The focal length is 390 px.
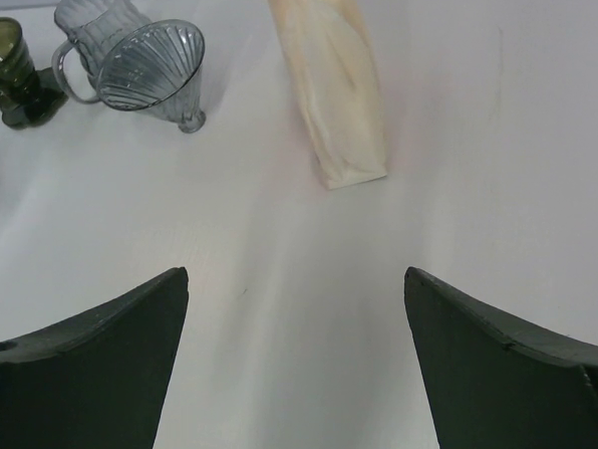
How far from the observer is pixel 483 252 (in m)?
0.299

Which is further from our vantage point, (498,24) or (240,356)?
(498,24)

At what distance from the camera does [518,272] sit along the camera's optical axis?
11.29 inches

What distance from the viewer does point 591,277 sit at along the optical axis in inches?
10.80

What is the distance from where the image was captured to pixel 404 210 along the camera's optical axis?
328mm

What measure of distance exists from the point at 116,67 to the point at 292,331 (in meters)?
0.300

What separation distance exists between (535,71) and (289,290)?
0.298 meters

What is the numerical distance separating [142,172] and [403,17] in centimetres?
32.4

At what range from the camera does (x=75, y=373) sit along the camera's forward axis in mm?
75

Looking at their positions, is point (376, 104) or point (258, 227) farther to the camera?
point (258, 227)

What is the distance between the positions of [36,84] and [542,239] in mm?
565

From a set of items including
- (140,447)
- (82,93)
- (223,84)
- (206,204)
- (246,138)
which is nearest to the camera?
(140,447)

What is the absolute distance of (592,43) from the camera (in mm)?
356

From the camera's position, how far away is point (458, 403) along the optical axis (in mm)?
99

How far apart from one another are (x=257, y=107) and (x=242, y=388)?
27.6cm

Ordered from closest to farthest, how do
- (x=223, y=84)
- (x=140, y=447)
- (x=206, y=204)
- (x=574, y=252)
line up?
(x=140, y=447) → (x=574, y=252) → (x=206, y=204) → (x=223, y=84)

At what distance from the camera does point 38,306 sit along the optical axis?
1.217 ft

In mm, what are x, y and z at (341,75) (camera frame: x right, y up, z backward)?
(31, 108, -287)

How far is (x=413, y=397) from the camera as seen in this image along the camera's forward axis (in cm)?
26.7

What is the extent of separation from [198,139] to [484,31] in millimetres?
309

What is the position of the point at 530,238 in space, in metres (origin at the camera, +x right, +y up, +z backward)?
(0.175, -0.011, -0.295)

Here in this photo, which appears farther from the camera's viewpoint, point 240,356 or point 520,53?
point 520,53

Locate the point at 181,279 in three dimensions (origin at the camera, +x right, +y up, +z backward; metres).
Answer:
(-0.043, -0.020, -0.142)
